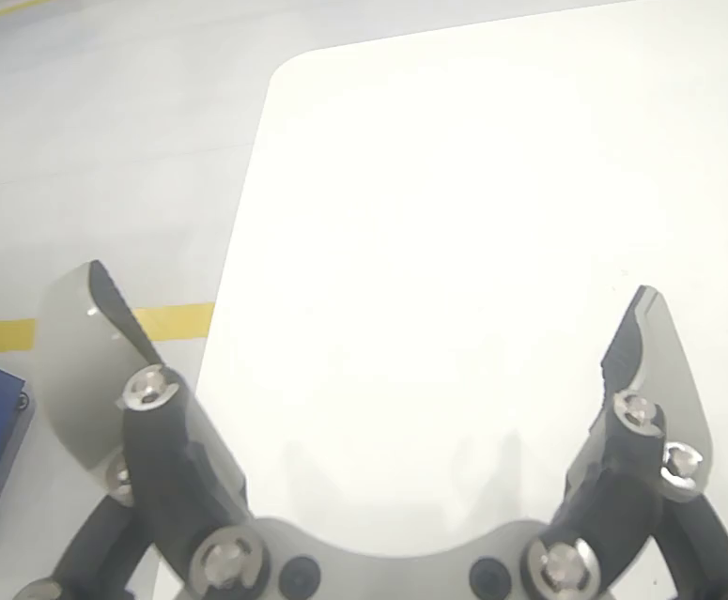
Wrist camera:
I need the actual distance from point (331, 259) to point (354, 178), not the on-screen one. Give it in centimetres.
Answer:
8.8
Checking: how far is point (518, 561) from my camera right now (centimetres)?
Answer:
6.3
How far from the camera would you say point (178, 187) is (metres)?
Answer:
1.549
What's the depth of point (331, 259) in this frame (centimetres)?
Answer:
35.8
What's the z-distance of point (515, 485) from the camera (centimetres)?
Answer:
24.6
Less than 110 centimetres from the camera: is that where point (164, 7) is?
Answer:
No
